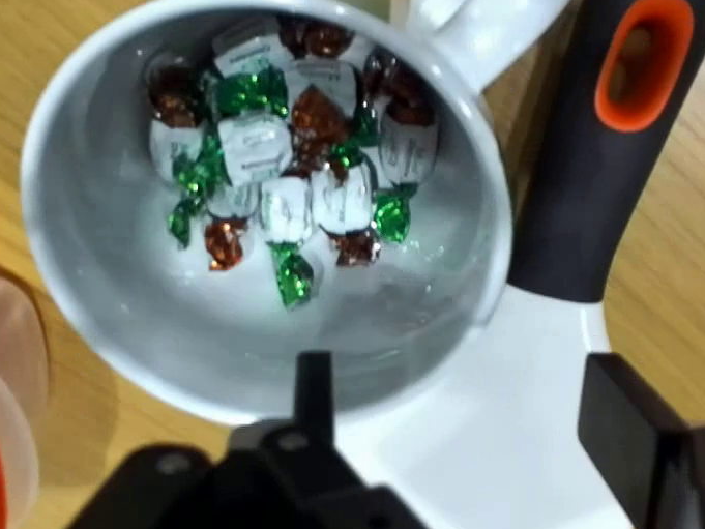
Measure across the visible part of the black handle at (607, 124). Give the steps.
True span ≈ 3.5 cm
Endpoints: (549, 104), (663, 144)
Span in pixels = √((663 − 549)² + (144 − 104)²) = 121 px
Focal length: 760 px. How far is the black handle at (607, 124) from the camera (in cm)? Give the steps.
Distance from the camera = focal length × true span ÷ span in pixels = 760 × 3.5 ÷ 121 = 22.0 cm
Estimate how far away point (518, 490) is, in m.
0.301
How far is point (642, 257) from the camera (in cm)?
26.6
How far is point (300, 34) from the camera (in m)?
0.210
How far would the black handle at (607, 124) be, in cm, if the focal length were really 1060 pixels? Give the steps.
Distance from the camera = focal length × true span ÷ span in pixels = 1060 × 3.5 ÷ 121 = 30.7 cm
